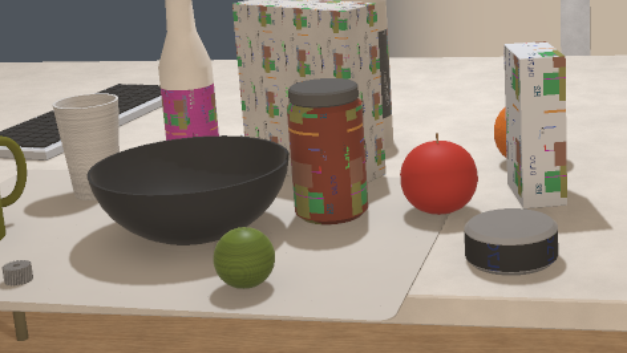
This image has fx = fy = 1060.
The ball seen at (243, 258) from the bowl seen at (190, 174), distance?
Approximately 272 millimetres.
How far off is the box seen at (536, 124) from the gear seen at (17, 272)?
Approximately 514 millimetres.
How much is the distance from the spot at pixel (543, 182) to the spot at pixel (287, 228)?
Approximately 266 millimetres.
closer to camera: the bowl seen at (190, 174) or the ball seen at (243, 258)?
The ball.
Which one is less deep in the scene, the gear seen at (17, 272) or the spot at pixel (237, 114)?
The gear seen at (17, 272).
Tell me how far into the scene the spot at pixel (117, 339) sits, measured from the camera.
Approximately 2678 millimetres.
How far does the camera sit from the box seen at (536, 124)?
Approximately 1058 millimetres.
